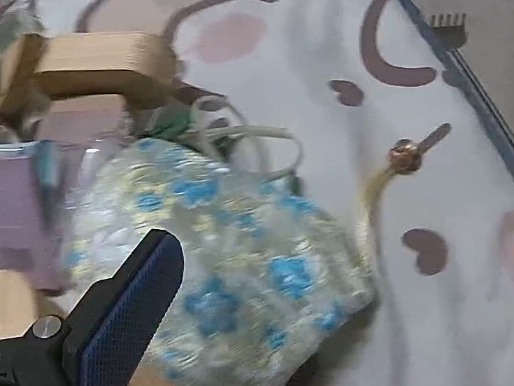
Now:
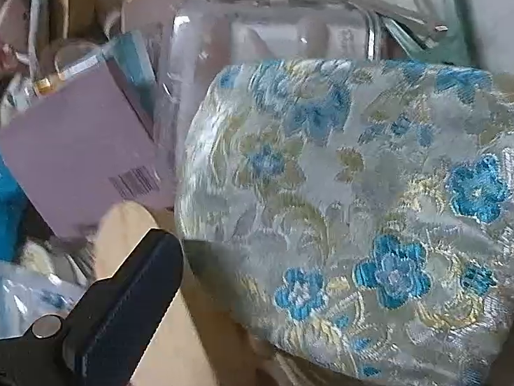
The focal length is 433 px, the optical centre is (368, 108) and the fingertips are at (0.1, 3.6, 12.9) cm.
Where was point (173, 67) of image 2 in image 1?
[77, 183]
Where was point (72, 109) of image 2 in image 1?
out of view
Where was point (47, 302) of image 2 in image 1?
out of view
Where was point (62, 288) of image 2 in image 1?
out of view
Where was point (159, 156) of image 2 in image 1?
[46, 245]
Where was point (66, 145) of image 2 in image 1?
out of view
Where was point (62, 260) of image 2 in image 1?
out of view
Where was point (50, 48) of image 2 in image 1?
out of view
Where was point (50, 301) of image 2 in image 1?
out of view
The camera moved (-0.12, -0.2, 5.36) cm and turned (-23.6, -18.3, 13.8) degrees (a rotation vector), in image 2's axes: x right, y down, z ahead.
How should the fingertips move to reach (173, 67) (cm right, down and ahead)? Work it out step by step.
Same point in image 1: (77, 183)
Lens distortion: too large to triangulate
Estimated depth: about 14.0 cm
Right of the camera: about -6.8 cm
Down from the camera: about -1.4 cm
From the fingertips = (right, down, depth) - fingertips = (-6.8, -1.4, 14.0) - (0.1, 3.6, 12.9) = (-6.9, -5.0, 1.1) cm
Would closing now pinch that exact spot? no
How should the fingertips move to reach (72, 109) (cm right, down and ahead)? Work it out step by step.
Same point in image 1: out of view, so can't triangulate
Estimated depth: about 13.7 cm
Right of the camera: about -11.3 cm
Down from the camera: about 0.0 cm
From the fingertips = (right, down, depth) - fingertips = (-11.3, 0.0, 13.7) - (0.1, 3.6, 12.9) = (-11.4, -3.6, 0.8) cm
Would closing now pinch that exact spot? no
